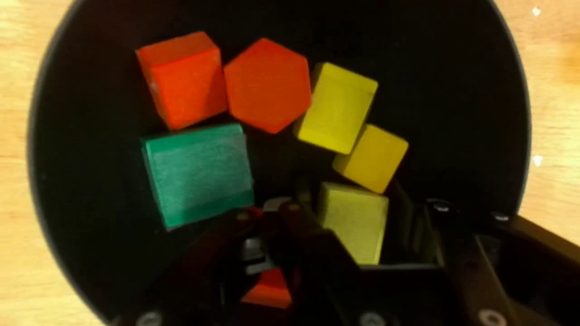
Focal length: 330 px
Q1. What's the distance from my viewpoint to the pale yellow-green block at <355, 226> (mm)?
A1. I'd say 157 millimetres.

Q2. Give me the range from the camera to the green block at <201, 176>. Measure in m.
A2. I'd estimate 0.139 metres.

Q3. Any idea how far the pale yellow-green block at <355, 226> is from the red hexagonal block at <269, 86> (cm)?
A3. Close to 7.6 centimetres.

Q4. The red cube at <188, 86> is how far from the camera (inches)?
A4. 5.0 inches from the camera.

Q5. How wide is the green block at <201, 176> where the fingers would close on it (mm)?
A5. That'd be about 41 millimetres.

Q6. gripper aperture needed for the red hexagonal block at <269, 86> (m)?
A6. Approximately 0.037 metres.

